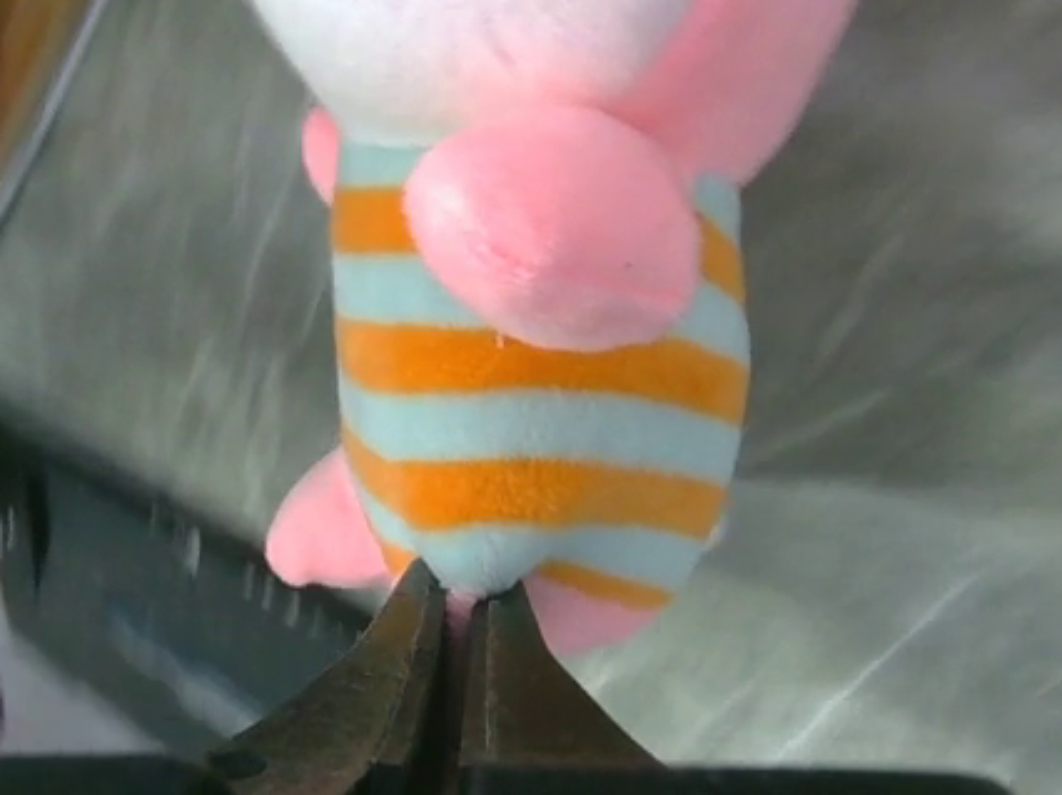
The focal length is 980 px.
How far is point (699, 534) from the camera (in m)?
0.145
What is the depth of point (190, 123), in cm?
31.0
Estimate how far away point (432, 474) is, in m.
0.130
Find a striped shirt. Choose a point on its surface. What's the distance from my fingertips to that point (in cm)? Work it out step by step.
Where the fingertips would meet: at (465, 577), depth ~ 14.9 cm
Striped shirt: at (507, 459), depth ~ 12.7 cm
Forward = object depth - fingertip depth = 12.7 - 14.9 = -2.2 cm
Right of the fingertips ~ 0.6 cm
Down from the fingertips ~ -1.8 cm
Straight-line distance = sqrt(forward**2 + right**2 + down**2) = sqrt((-2.2)**2 + 0.6**2 + (-1.8)**2) = 2.9 cm
